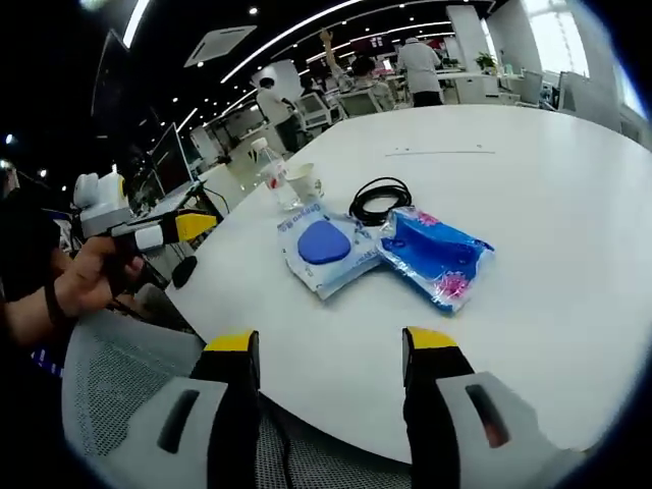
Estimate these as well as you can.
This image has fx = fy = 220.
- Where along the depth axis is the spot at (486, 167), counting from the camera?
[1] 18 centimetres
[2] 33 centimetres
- [2]
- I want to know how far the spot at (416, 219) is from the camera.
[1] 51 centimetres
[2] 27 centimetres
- [2]
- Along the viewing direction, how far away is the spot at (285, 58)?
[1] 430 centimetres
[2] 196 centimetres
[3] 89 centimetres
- [1]
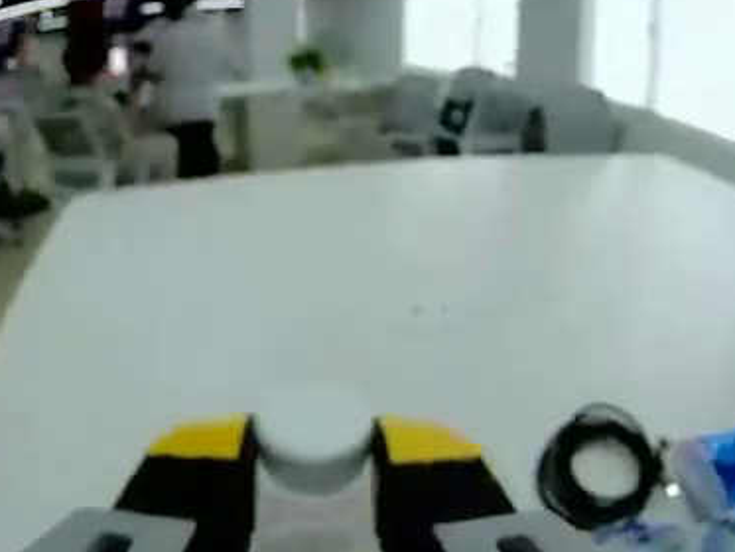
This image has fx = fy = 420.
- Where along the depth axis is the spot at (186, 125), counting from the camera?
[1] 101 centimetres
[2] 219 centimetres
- [2]
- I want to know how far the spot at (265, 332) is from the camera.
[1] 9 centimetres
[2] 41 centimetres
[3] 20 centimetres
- [2]
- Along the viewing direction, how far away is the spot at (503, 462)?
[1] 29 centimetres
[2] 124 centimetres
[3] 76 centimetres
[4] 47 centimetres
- [1]
